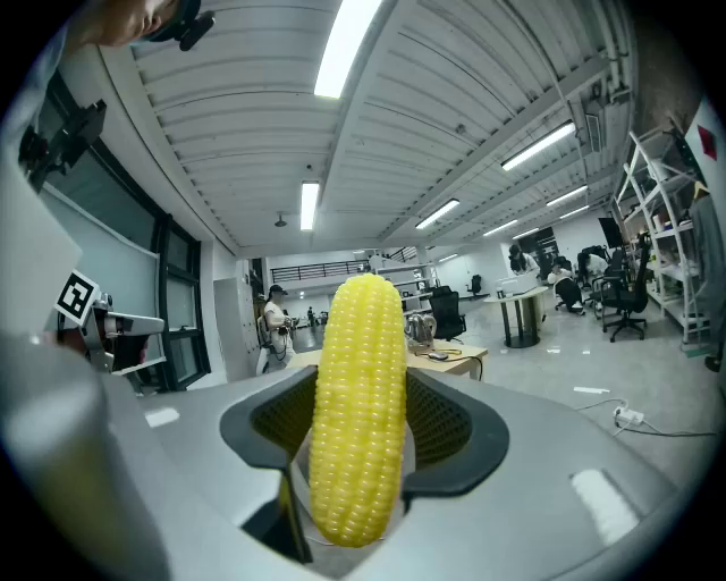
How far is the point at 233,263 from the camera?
322.7 cm

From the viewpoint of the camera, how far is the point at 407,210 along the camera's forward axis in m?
3.409

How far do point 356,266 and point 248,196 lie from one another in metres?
3.772

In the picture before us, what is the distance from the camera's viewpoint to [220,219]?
2.286 metres

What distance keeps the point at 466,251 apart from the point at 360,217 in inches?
137.31

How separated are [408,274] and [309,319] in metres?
3.187

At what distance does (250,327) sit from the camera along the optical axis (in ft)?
8.694

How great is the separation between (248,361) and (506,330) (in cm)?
393.4

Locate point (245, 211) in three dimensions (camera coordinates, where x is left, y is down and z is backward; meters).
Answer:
(1.917, -1.157, -2.322)

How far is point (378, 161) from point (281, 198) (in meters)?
1.495

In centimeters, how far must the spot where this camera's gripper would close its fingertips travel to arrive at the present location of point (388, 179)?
283.2

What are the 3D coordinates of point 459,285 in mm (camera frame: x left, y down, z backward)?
(-3123, 69, -5175)

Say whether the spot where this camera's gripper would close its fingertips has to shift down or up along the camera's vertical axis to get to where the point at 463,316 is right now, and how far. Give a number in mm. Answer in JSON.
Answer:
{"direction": "down", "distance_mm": 415}

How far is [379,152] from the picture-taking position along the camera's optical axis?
5.985ft

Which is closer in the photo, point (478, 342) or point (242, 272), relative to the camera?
point (478, 342)

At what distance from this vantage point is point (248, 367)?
2.193 meters

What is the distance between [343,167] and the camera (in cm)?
198.6

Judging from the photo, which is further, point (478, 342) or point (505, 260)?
point (505, 260)

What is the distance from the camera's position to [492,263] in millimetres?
4191

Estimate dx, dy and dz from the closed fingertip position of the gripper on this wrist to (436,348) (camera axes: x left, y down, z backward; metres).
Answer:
(-0.402, 0.309, -0.762)

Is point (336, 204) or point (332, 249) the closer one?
point (336, 204)

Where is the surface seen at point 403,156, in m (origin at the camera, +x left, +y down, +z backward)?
(-0.511, -1.678, -1.926)

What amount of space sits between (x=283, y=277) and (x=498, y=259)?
19.979 ft

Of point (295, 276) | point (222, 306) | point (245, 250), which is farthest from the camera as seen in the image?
point (295, 276)

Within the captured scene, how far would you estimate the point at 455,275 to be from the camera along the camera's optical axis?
520.9cm

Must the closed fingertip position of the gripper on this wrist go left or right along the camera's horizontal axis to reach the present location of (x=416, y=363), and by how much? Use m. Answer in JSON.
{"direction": "right", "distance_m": 0.258}

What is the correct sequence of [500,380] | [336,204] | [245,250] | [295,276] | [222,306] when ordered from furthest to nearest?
[295,276]
[245,250]
[336,204]
[222,306]
[500,380]
